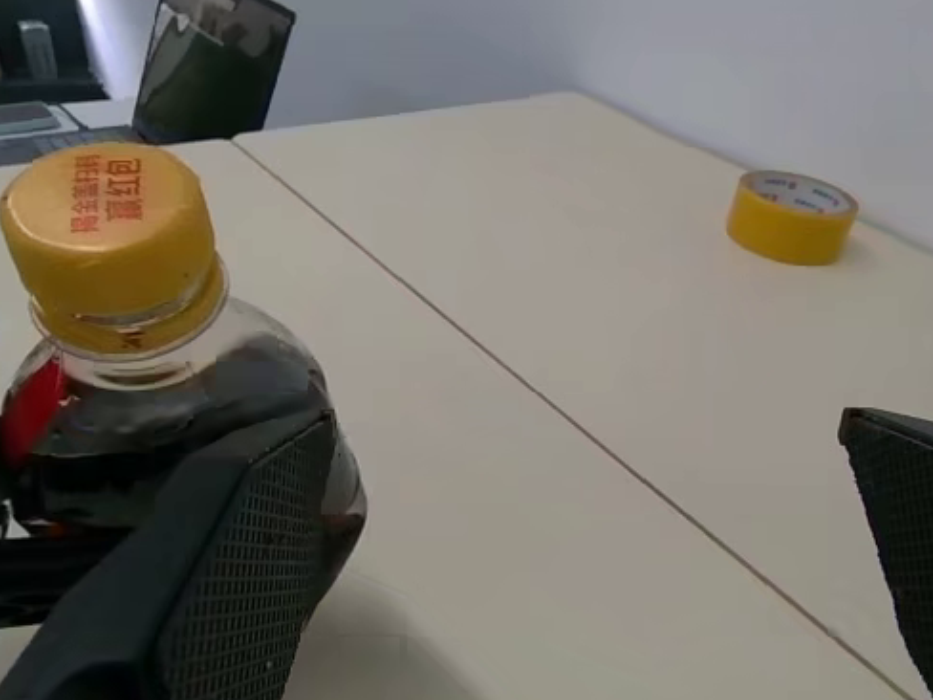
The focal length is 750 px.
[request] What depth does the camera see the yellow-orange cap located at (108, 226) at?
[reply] About 11.0cm.
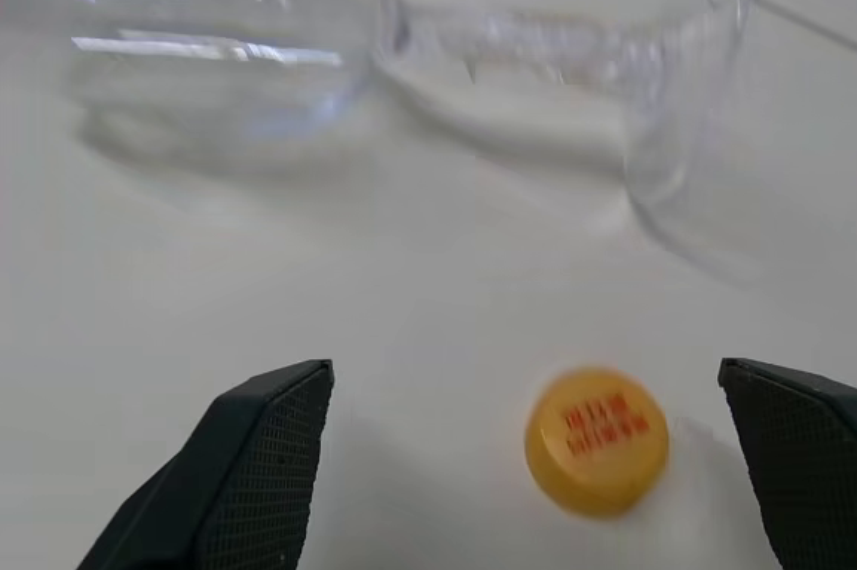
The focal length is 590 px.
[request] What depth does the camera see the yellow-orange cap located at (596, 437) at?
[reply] About 11.1cm.
